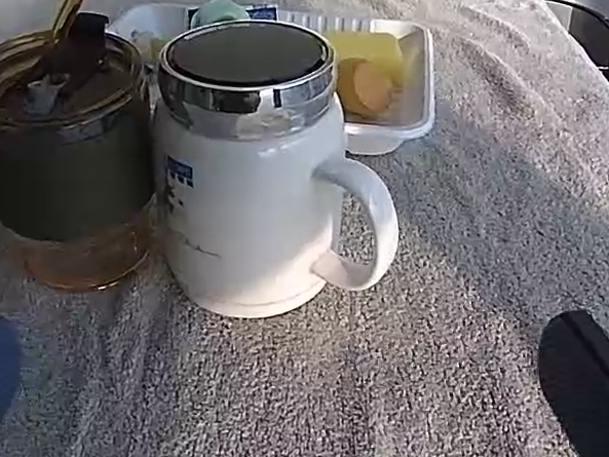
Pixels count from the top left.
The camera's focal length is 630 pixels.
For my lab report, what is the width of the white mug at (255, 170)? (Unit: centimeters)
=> 8.4 cm
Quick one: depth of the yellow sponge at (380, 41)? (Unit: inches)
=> 20.0 in
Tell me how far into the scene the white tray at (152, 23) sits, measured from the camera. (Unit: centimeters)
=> 57.4 cm
